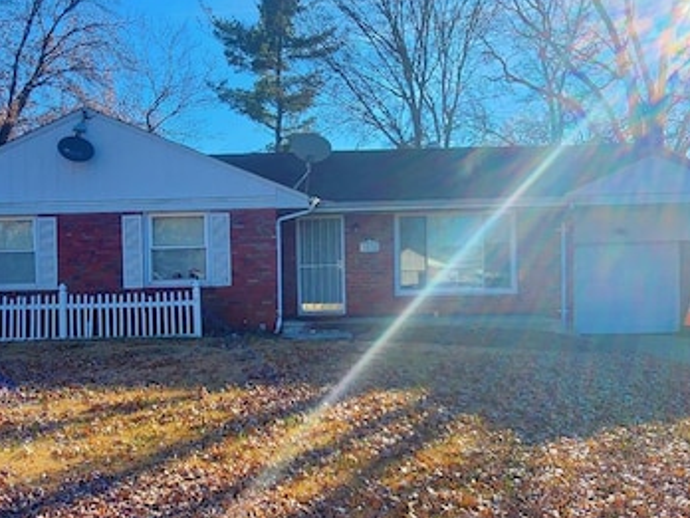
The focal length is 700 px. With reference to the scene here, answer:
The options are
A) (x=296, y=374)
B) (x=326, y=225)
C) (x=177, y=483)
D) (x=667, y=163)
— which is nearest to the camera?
(x=177, y=483)

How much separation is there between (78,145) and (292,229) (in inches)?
179

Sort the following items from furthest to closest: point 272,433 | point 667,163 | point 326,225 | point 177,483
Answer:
point 326,225, point 667,163, point 272,433, point 177,483

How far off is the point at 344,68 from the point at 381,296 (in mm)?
16319

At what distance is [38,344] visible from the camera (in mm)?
11761

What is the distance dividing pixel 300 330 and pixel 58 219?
16.1ft

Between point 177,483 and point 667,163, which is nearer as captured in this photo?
point 177,483

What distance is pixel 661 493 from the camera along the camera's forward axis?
16.1 feet

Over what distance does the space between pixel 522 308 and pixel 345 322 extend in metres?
3.68

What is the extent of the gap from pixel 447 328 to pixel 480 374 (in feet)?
13.8

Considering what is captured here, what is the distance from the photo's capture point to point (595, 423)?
22.5 feet

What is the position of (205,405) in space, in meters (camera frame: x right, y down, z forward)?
(-1.49, 1.57, 7.29)

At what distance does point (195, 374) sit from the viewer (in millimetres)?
9041

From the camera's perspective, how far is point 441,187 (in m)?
15.2

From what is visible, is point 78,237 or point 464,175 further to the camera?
point 464,175

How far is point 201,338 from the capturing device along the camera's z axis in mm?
12205

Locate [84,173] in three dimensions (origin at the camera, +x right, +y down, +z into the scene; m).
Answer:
(-4.77, -1.52, 12.85)

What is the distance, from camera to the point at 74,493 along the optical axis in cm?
468

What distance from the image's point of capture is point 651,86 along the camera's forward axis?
25.3m

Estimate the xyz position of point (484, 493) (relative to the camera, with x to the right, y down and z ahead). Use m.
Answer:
(0.99, 1.66, 4.81)

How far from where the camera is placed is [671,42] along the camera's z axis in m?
24.8

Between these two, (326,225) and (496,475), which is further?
(326,225)

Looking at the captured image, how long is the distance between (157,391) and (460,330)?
672 cm
